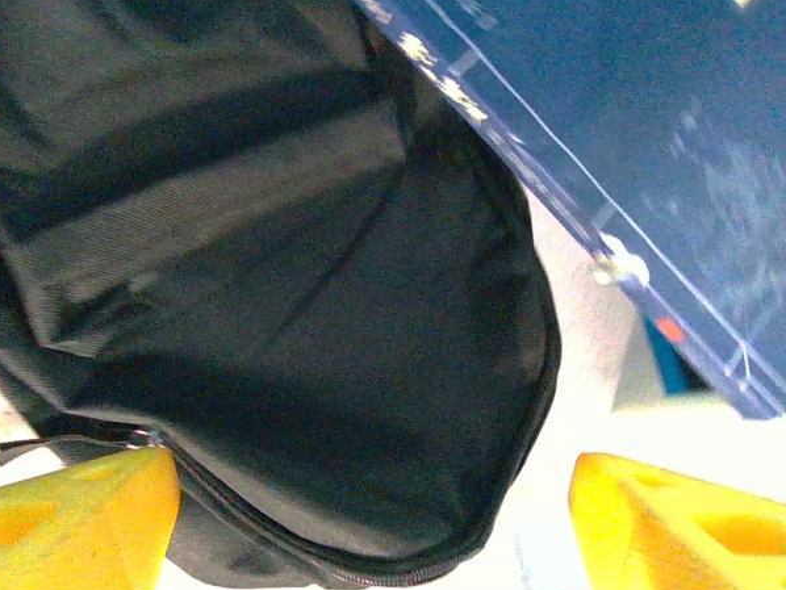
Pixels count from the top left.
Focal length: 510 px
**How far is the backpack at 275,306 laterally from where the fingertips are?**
left 4.7 centimetres

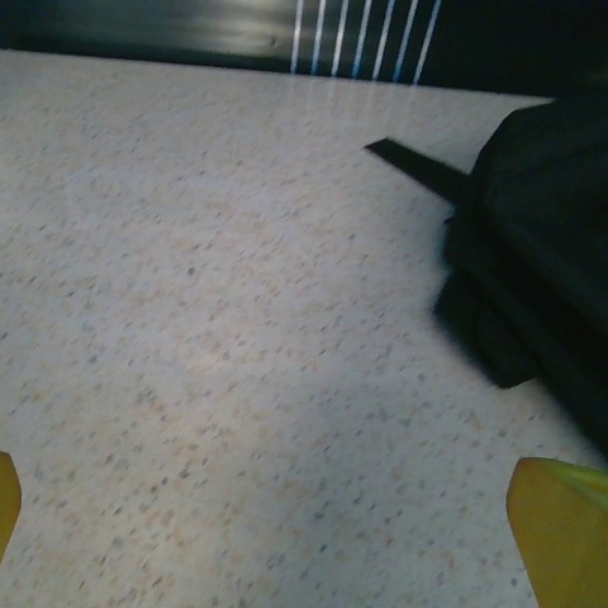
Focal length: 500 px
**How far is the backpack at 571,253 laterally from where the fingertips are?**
right 12.7 centimetres

